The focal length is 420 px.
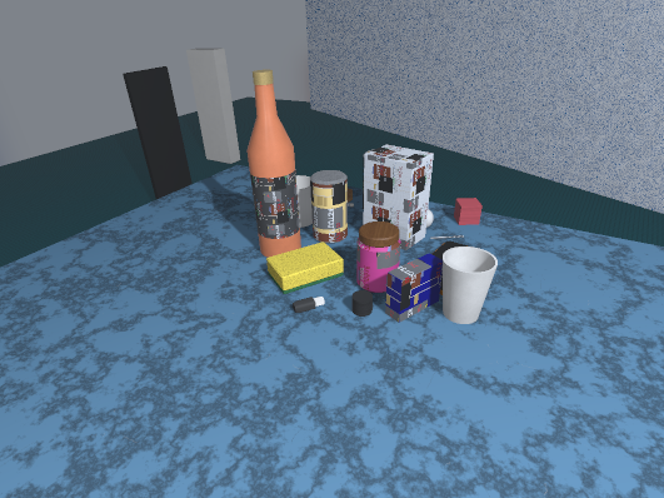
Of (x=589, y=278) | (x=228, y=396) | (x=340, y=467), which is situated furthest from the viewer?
(x=589, y=278)

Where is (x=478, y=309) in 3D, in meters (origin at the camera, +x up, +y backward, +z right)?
(-0.081, -0.574, 0.196)

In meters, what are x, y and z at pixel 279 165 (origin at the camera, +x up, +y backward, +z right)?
(0.131, -0.671, -0.083)

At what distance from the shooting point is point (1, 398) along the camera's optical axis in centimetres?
48.2

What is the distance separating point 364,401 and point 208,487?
0.18 metres

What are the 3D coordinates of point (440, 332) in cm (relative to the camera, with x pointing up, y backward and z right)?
(-11.2, -57.1, 14.6)

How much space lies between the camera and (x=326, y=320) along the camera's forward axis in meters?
0.60

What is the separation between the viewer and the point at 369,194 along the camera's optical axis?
2.514 ft

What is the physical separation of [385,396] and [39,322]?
51.9cm

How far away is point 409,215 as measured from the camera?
2.396 feet

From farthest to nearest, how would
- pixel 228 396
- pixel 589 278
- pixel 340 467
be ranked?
pixel 589 278 > pixel 228 396 > pixel 340 467

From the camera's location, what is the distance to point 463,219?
0.84 m

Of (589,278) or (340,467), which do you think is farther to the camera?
(589,278)

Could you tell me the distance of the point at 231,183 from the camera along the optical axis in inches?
42.85

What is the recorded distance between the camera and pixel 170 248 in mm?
796

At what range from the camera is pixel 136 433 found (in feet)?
1.44

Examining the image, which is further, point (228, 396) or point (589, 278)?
point (589, 278)

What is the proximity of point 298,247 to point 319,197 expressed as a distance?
3.83 inches

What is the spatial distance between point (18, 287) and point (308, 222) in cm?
52.7

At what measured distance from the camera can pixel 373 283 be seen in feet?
2.09

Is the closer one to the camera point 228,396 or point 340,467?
point 340,467

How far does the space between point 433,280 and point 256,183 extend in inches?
12.51

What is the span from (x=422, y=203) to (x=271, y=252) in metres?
0.28
